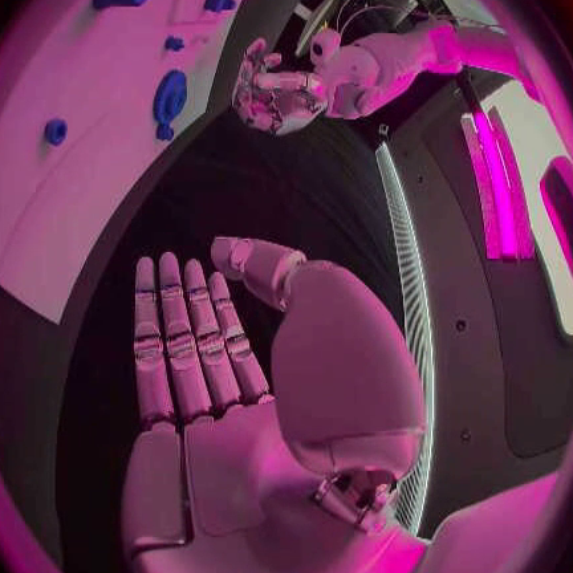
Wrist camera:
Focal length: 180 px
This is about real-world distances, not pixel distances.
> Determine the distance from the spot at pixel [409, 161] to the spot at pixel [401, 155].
19.9 cm
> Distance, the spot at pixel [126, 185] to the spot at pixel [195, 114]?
18.6 cm
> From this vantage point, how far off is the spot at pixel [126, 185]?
15.9 cm
